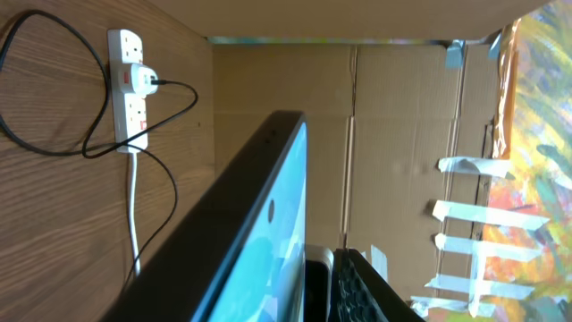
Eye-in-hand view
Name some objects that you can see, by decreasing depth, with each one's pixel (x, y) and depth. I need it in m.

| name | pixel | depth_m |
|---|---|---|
| cardboard box | [382, 118] | 0.880 |
| colorful painting | [542, 130] | 0.835 |
| white power strip | [125, 46] | 0.480 |
| white plug adapter | [133, 78] | 0.462 |

